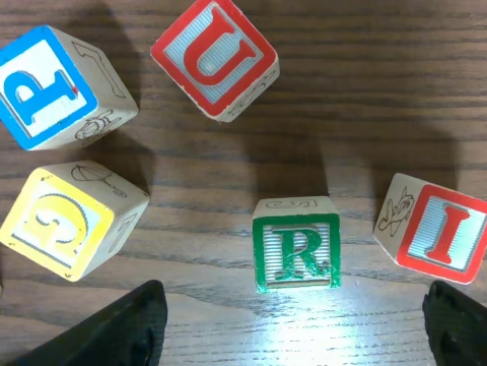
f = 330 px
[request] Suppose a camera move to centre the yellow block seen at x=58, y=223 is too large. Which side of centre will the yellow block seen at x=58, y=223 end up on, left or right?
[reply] Right
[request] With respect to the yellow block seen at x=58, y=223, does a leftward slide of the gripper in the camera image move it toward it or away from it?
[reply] Toward it
